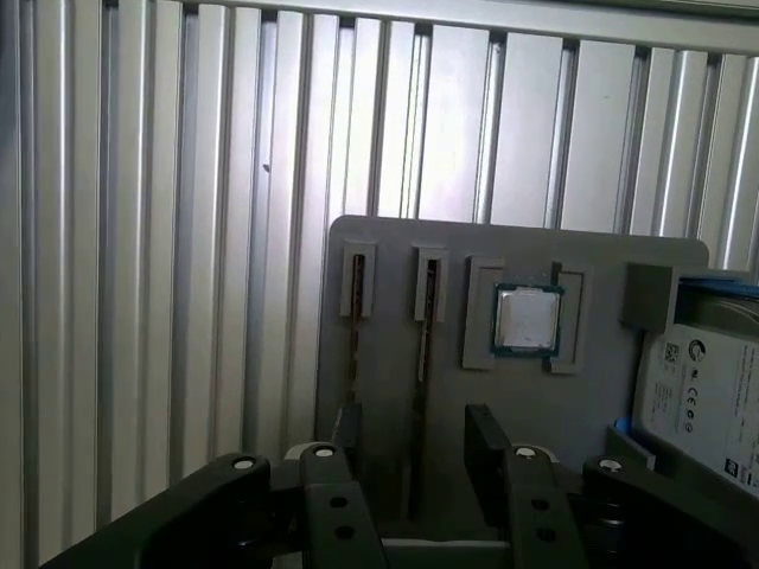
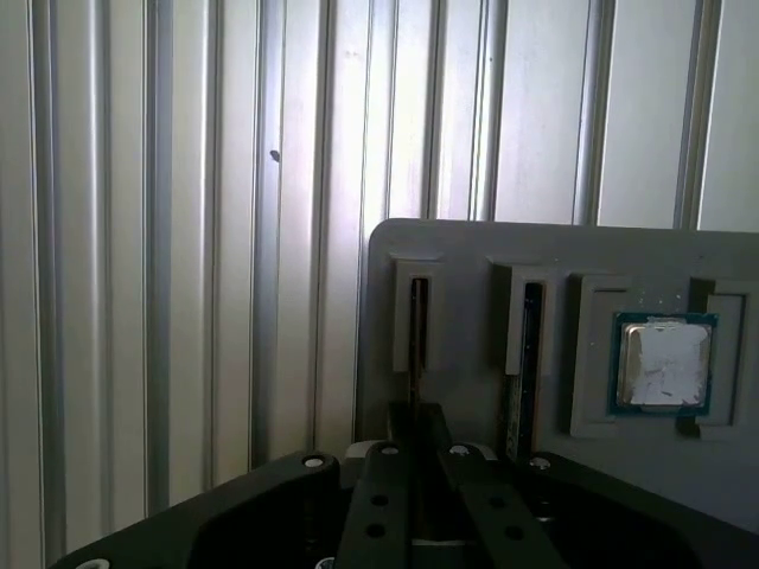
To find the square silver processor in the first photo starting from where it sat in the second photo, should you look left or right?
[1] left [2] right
1
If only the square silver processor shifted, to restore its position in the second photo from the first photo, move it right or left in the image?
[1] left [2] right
2
